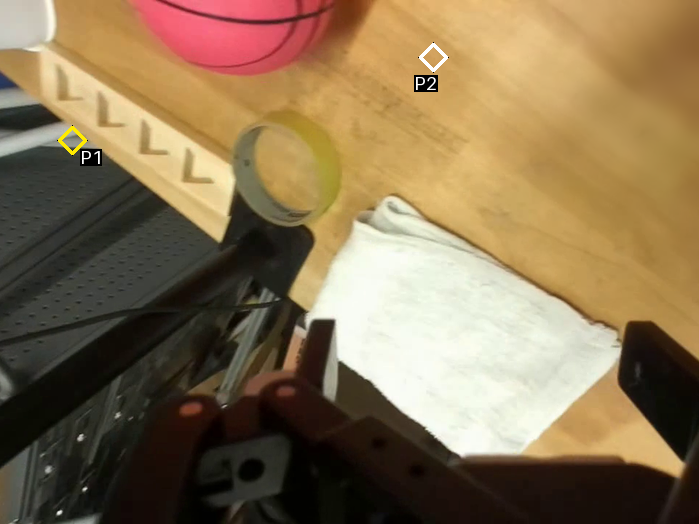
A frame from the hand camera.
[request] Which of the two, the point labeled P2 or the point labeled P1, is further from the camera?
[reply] the point labeled P1
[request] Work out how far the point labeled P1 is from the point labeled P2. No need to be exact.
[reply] ~44 inches
